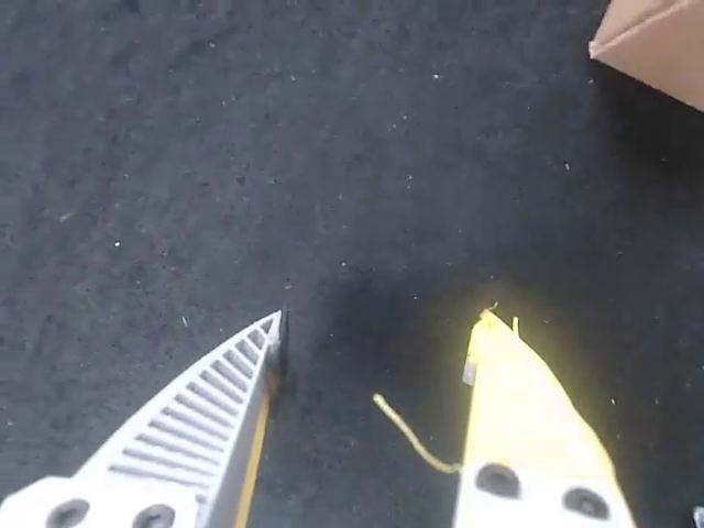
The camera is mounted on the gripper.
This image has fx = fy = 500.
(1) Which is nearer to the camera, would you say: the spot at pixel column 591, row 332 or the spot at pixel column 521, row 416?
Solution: spot at pixel column 521, row 416
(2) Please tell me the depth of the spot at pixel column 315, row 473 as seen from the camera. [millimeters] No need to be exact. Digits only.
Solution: 153
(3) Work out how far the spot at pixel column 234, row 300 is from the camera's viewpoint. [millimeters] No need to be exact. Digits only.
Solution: 148
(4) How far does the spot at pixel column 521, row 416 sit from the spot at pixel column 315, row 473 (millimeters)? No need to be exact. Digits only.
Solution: 82
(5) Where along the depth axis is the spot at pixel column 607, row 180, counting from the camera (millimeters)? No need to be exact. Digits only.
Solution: 148
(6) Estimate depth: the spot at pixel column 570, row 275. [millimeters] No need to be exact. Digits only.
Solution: 149
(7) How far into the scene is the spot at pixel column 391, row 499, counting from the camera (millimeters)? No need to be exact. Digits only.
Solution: 153
